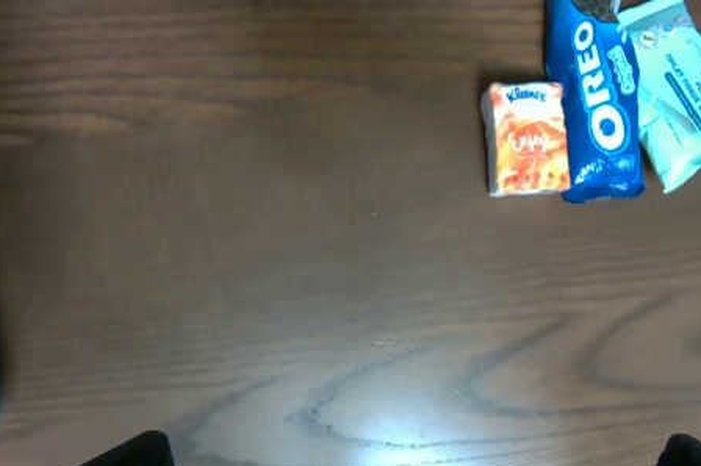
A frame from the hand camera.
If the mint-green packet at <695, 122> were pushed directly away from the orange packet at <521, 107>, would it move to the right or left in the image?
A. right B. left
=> A.
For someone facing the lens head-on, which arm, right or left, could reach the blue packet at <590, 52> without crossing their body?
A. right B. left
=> B.
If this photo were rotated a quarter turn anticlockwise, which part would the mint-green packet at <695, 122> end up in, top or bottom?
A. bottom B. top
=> B.
